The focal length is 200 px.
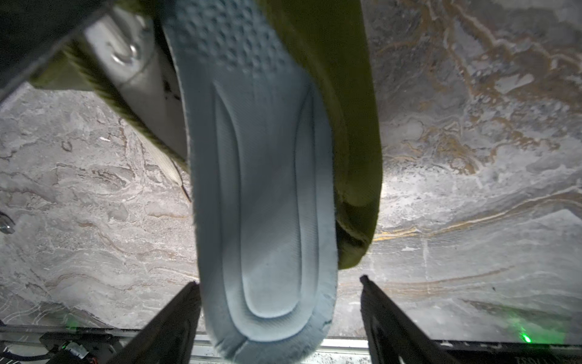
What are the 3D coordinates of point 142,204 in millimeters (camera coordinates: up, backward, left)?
(-25, -209, 142)

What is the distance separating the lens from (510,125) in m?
0.119

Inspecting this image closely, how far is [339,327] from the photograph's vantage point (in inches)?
8.07

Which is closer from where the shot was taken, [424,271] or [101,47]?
[101,47]

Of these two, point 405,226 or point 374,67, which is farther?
point 405,226

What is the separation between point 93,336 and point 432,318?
0.471 m

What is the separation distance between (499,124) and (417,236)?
83 mm

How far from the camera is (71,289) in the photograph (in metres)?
0.301

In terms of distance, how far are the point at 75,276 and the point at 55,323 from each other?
0.157 metres

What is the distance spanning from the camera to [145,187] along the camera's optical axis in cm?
20.0

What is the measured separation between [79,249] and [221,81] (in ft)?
1.063

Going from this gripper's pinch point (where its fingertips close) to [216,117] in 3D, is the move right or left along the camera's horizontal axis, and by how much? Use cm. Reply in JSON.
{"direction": "left", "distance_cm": 2.6}

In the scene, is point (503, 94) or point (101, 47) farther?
point (503, 94)

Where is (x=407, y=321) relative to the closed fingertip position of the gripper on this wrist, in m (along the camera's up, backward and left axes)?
(0.005, 0.026, -0.042)

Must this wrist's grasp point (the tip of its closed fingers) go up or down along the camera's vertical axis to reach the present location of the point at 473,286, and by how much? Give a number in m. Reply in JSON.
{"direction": "down", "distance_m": 0.028}

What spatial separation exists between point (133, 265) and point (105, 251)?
1.58 inches

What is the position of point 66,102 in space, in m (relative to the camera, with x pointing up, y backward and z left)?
(0.065, -0.187, 0.199)

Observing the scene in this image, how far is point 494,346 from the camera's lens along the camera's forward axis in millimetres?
172

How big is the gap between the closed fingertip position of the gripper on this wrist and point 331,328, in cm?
15.5

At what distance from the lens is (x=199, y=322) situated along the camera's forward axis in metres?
0.253

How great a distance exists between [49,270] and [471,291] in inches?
20.01

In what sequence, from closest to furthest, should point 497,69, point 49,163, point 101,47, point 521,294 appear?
1. point 101,47
2. point 497,69
3. point 521,294
4. point 49,163

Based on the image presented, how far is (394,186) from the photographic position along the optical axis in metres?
0.147

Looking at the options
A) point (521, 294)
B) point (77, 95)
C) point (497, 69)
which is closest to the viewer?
point (497, 69)

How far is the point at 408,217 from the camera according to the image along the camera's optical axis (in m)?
0.152

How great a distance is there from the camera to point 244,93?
0.078 meters

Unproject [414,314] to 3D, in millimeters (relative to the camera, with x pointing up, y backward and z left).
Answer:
(-112, -180, -118)
